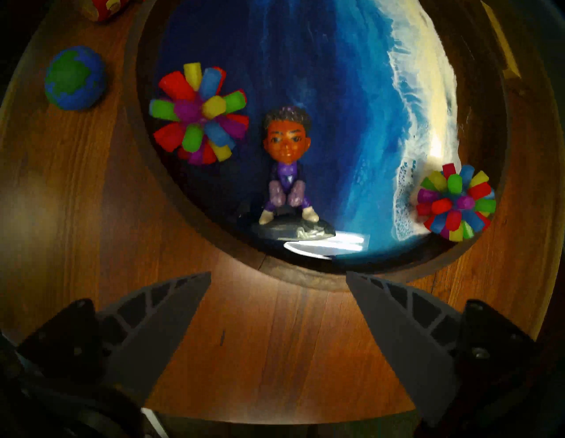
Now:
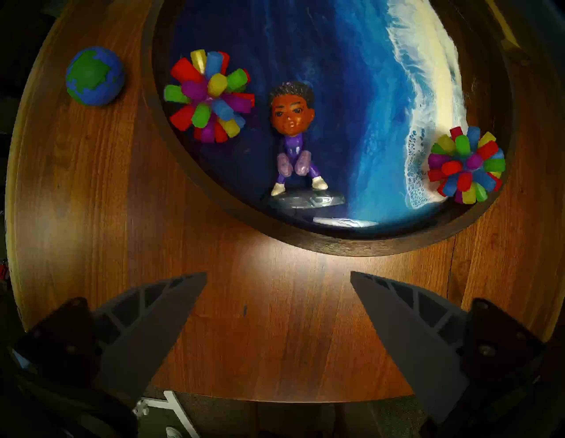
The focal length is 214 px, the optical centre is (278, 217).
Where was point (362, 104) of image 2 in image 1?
[356, 132]
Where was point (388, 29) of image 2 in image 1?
[390, 53]
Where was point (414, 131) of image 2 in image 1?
[405, 162]
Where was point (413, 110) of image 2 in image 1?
[406, 141]
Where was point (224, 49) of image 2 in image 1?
[219, 63]
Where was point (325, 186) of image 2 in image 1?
[316, 218]
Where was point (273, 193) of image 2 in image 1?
[261, 222]
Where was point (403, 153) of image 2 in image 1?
[393, 185]
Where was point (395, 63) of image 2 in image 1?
[392, 90]
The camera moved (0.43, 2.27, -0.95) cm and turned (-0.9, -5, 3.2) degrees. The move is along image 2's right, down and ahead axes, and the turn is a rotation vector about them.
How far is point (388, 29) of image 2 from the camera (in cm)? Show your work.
Match in image 1: (390, 53)
Lens distortion: too large to triangulate
Estimated depth ≈ 19.8 cm
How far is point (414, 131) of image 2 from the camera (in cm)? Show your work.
Match in image 1: (405, 162)
Lens distortion: too large to triangulate
Estimated depth ≈ 21.0 cm
